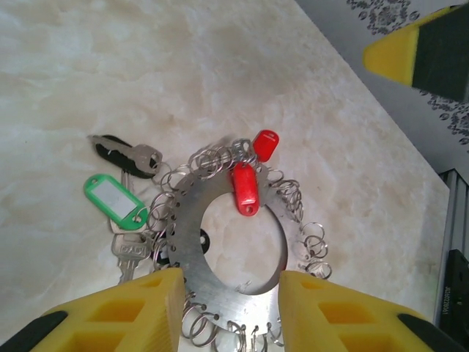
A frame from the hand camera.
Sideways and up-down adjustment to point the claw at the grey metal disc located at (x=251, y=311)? right 1.5 centimeters / down 11.1 centimeters
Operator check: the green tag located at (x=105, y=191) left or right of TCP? left
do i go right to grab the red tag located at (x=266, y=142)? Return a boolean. true
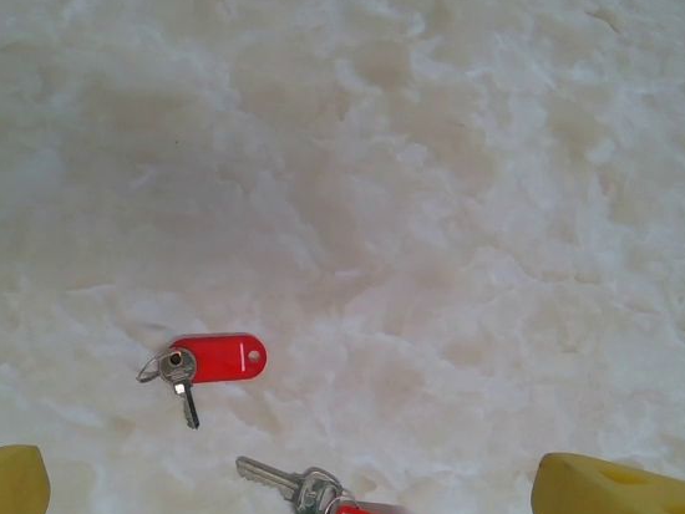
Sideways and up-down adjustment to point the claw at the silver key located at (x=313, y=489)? right 1.1 centimeters / down 11.7 centimeters
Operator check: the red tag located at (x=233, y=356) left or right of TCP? left
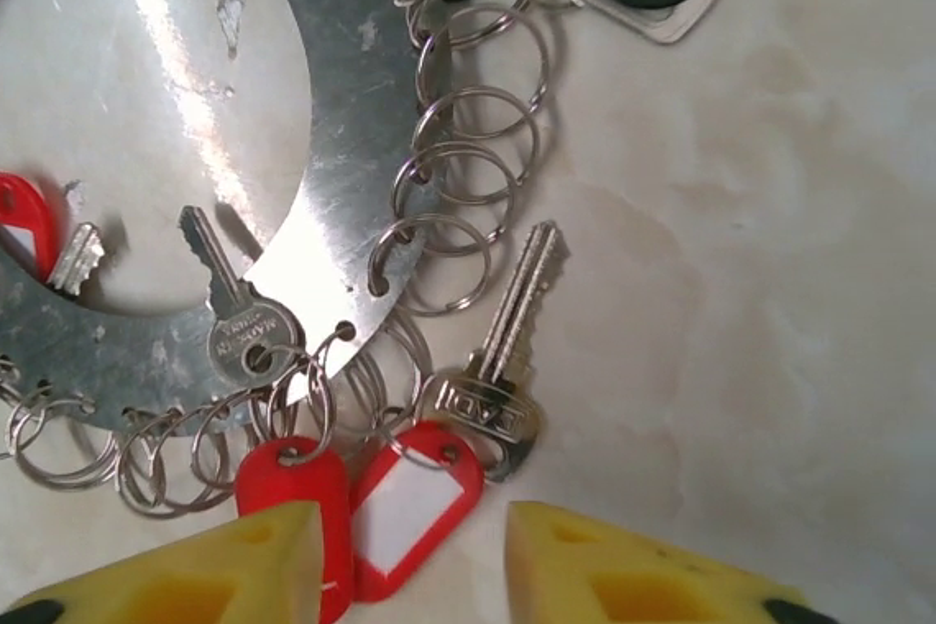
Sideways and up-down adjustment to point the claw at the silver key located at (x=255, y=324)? left 3.2 centimeters / up 0.9 centimeters
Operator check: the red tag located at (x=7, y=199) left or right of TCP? left
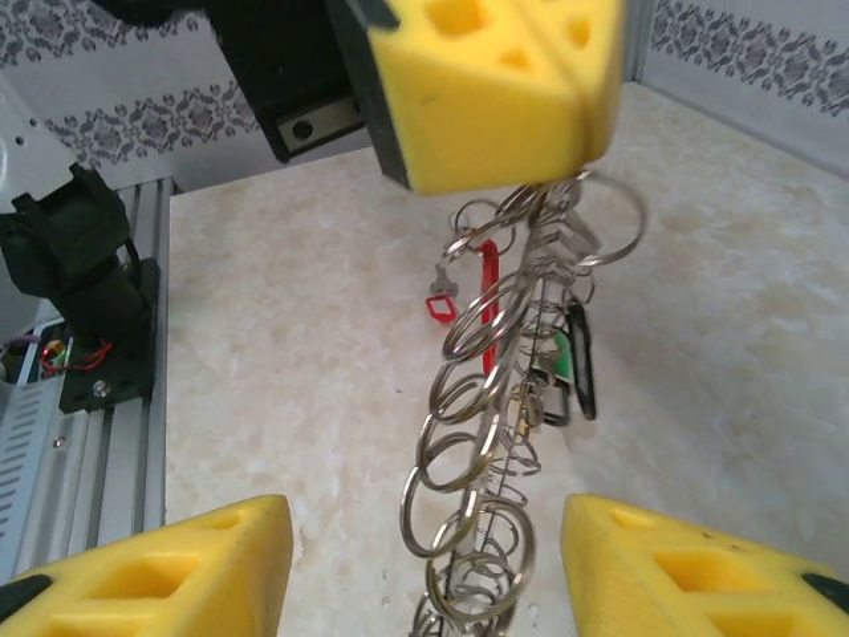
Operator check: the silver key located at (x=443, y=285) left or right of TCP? right
